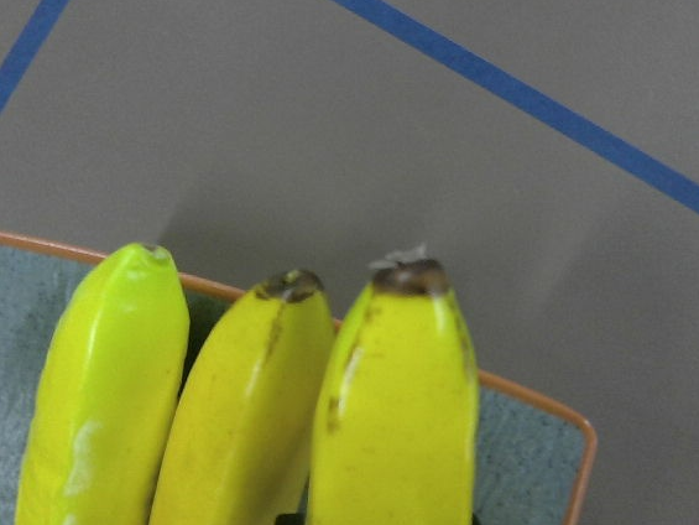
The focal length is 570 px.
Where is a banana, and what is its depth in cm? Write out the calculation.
Location: (397, 409)
Edges: (322, 390), (477, 400)
Span in pixels = √((477 - 322)² + (400 - 390)²) = 155 px
Actual span ≈ 3.0 cm
Distance from the camera = focal length · actual span / span in pixels = 570 · 3.0 / 155 = 11.0 cm
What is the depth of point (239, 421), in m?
0.138
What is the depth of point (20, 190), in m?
0.233
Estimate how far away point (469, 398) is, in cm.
11.2
